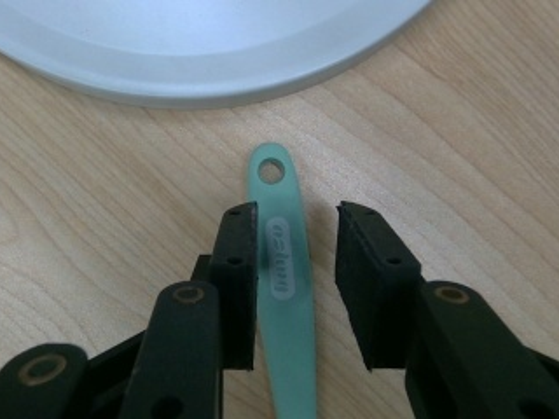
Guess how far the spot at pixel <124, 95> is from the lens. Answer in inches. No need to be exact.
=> 4
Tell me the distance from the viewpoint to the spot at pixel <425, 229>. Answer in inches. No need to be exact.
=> 5
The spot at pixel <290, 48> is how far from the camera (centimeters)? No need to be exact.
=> 11
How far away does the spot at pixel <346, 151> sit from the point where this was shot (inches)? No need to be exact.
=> 5
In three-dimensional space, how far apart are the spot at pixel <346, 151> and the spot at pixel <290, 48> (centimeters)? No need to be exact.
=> 4
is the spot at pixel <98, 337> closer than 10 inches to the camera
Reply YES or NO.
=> YES
